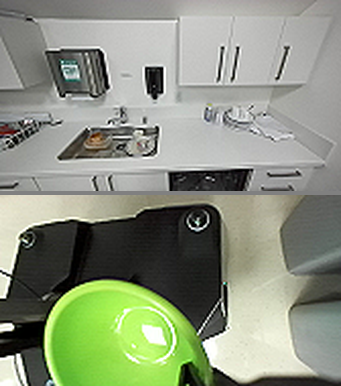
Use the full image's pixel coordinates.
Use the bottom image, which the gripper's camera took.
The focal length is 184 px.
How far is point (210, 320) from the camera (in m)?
0.410
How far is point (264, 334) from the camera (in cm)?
65.9
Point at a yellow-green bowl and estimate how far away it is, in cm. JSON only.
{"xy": [122, 340], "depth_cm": 16.9}
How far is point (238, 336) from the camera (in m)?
0.678
